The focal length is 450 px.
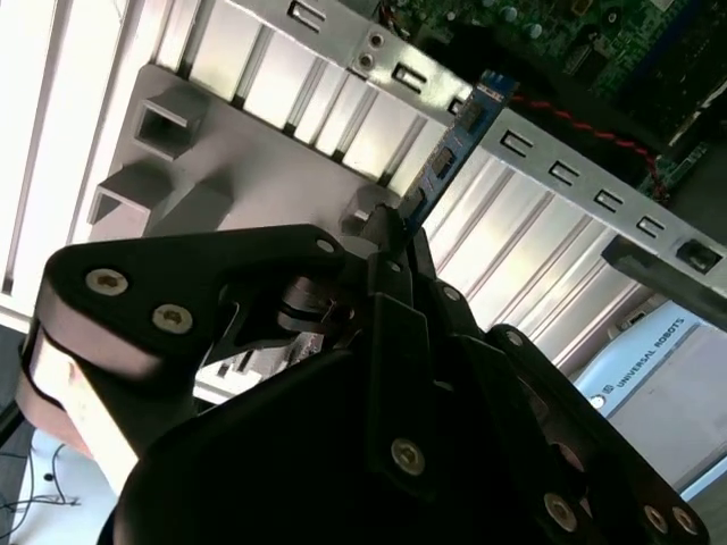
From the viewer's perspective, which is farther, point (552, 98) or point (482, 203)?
point (482, 203)

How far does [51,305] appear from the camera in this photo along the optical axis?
70mm

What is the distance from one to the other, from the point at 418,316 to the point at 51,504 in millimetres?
2103

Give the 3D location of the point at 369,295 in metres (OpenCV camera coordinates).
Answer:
(0.002, 0.006, 0.107)

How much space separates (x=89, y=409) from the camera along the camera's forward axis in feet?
0.233

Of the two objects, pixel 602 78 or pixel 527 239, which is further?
pixel 527 239

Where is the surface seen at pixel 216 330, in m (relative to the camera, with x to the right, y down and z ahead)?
(-0.027, 0.012, 0.084)

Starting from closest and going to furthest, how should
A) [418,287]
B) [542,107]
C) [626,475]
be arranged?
[626,475] → [418,287] → [542,107]

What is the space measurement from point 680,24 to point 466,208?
172 millimetres

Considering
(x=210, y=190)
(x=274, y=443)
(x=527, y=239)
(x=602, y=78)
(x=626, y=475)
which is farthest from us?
(x=527, y=239)

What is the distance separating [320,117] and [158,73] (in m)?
0.112

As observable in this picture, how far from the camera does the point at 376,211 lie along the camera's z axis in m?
0.165

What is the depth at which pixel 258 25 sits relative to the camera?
0.289 meters

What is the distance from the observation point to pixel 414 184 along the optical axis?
0.162 m

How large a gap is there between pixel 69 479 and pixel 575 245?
1884mm

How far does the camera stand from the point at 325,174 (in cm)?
33.4

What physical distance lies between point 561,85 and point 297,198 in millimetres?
218

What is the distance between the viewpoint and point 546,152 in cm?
16.0

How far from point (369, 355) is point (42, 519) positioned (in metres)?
2.206

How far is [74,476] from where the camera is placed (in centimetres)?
157.7

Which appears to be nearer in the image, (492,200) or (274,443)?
(274,443)

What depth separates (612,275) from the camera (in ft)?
1.252

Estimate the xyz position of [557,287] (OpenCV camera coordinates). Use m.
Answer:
(0.169, 0.016, 0.388)
